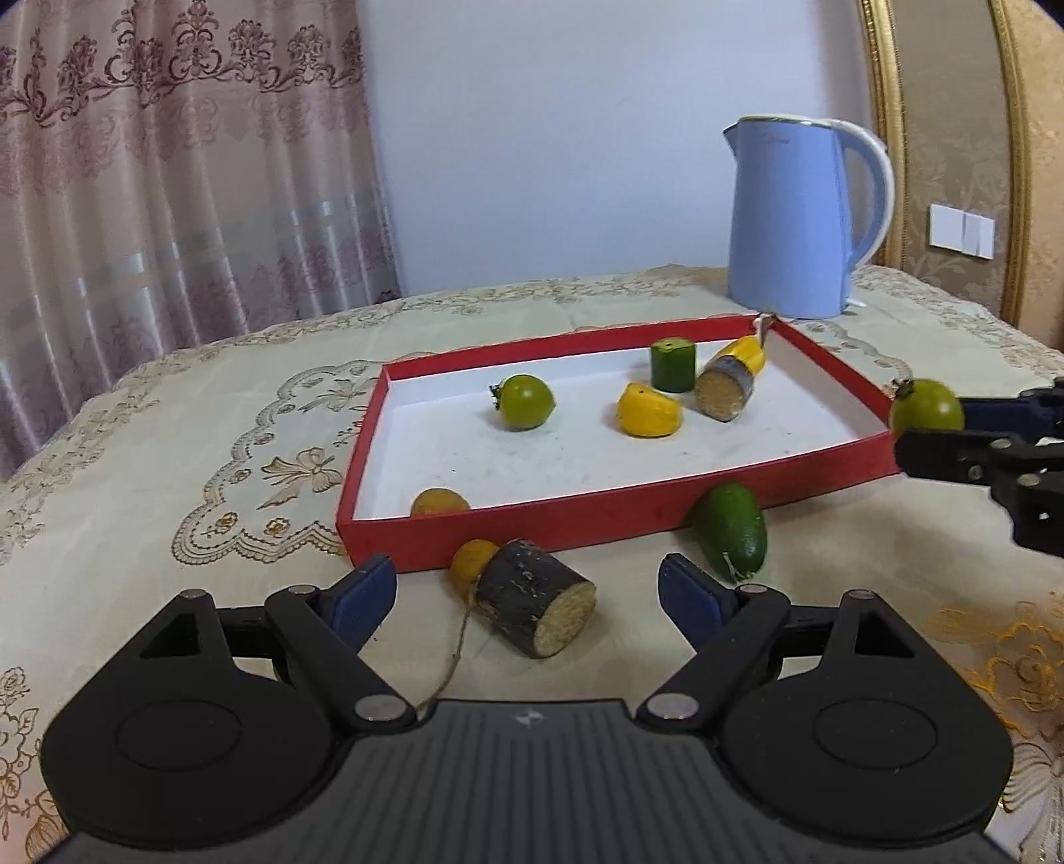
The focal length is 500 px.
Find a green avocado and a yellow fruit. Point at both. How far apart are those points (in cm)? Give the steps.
Green avocado: at (725, 520), depth ≈ 19.8 cm
Yellow fruit: at (644, 412), depth ≈ 29.3 cm
Offset across the image ≈ 5.3 cm
Depth offset = 29.3 − 19.8 = 9.5 cm
Straight-line distance = √(offset across the image² + depth offset²) = √(5.3² + 9.5²) = 10.9 cm
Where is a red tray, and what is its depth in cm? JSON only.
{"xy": [548, 478], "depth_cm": 27.4}
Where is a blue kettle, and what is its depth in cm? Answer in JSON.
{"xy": [792, 256], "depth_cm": 46.2}
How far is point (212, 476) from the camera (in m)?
0.31
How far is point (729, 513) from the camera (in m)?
0.20
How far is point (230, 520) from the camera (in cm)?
26.9
